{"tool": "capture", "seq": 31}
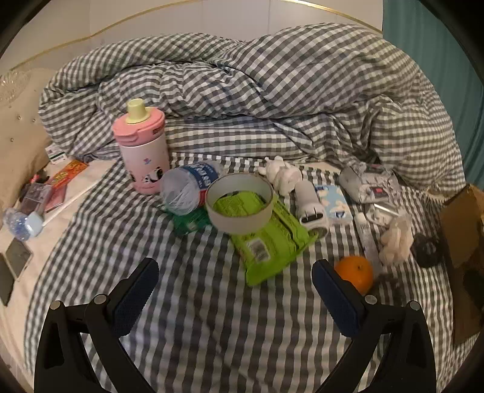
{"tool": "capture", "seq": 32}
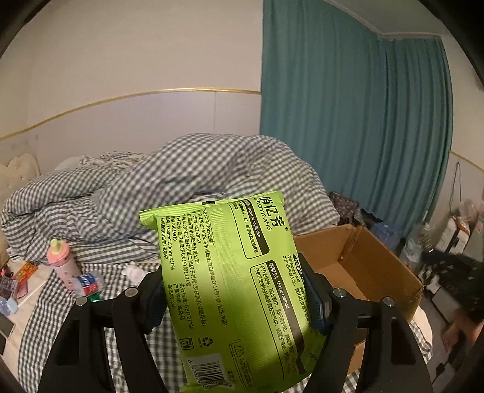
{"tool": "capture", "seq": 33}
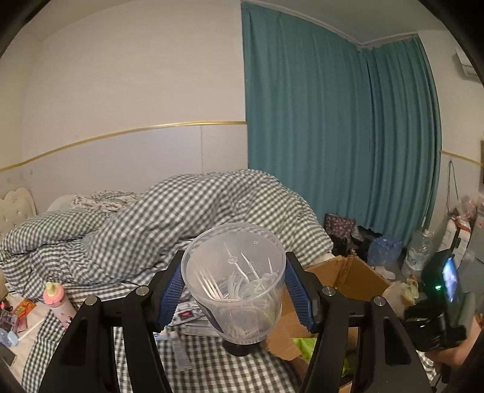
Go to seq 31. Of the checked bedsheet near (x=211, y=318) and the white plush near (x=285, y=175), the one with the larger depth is the white plush.
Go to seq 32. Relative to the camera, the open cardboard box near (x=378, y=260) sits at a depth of 355 millimeters.
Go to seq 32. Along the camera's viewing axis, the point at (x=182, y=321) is 75 millimeters out.
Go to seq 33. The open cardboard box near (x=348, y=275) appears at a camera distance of 417 millimeters.
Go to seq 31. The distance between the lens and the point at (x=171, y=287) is 187 millimeters.
